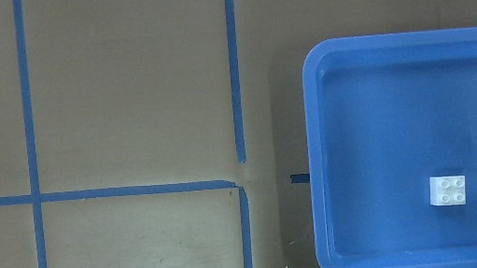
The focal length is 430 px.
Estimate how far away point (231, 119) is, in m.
0.499
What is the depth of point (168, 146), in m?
0.501
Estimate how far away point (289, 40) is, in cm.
49.4
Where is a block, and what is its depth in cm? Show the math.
Position in the image: (447, 189)
Edges: (431, 191), (464, 190)
Size in the image = √((464 − 431)² + (191 − 190)²) = 33 px
True size ≈ 3.6 cm
Depth = focal length × true size ÷ size in the image = 430 × 3.6 ÷ 33 = 46.9 cm
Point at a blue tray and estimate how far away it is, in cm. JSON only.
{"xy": [406, 108], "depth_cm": 49.5}
